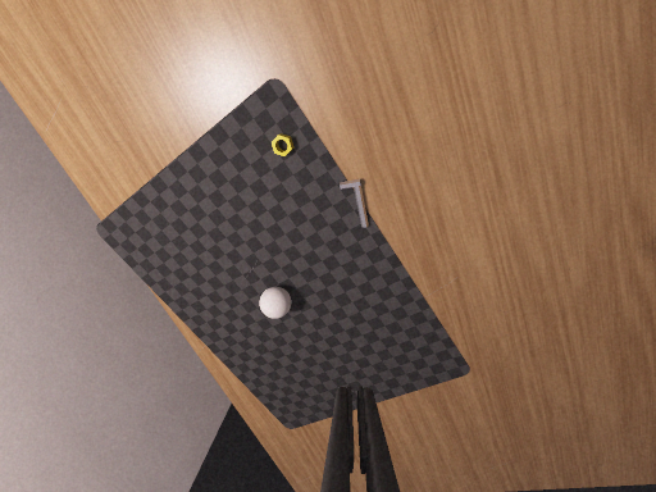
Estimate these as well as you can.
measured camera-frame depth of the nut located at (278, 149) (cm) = 35.3
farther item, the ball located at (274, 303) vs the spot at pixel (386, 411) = spot at pixel (386, 411)
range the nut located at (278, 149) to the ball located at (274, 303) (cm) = 17.9
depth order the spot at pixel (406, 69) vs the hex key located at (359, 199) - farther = hex key located at (359, 199)
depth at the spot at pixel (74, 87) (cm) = 36.6
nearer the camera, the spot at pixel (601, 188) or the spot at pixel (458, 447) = spot at pixel (601, 188)
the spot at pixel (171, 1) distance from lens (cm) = 31.4
